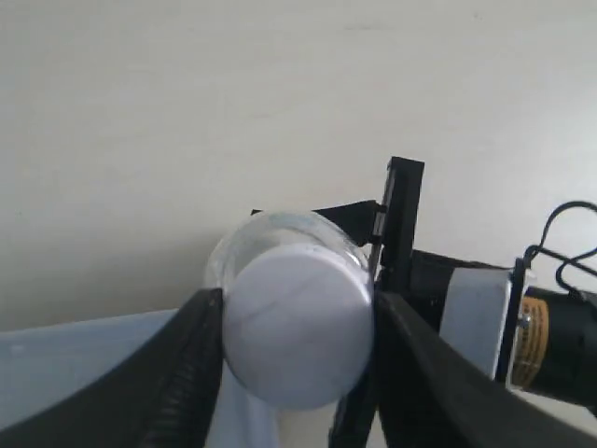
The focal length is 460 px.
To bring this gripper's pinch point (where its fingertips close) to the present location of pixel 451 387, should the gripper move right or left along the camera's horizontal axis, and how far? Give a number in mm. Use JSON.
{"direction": "right", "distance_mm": 23}

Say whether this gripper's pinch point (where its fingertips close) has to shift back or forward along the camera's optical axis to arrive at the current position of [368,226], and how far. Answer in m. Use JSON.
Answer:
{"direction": "forward", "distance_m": 0.111}

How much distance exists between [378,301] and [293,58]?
0.937 ft

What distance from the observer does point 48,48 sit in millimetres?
326

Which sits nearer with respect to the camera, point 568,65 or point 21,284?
point 21,284

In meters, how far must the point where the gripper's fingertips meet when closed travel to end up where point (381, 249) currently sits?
0.12

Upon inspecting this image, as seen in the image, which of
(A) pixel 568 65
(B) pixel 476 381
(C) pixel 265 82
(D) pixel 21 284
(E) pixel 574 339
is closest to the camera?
(B) pixel 476 381

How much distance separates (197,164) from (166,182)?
2.5cm

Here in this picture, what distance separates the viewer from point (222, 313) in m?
0.11

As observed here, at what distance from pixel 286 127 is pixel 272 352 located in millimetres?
279

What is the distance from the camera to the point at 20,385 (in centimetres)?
29.3

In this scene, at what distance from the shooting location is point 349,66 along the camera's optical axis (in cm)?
36.9

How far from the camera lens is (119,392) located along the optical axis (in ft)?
0.24

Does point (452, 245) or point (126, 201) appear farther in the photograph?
point (452, 245)

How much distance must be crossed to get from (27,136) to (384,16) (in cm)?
28.5

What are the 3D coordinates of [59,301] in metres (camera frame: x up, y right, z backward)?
(-0.064, -0.155, -0.303)

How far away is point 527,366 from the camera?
0.693 feet

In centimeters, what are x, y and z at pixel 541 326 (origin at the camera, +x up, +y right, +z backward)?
(-5.6, 11.1, -21.1)

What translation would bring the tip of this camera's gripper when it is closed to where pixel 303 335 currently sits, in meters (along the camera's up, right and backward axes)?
(0.004, 0.000, 0.023)

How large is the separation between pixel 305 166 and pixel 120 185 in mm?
133

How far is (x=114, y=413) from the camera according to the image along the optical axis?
0.220 ft

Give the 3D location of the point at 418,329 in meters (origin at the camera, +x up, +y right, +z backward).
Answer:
(-0.026, 0.025, -0.095)

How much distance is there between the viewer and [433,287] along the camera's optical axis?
20.4cm

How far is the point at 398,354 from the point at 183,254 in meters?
0.25

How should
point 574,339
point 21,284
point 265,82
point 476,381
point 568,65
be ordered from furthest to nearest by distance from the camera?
point 568,65, point 265,82, point 21,284, point 574,339, point 476,381

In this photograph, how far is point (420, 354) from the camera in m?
0.09
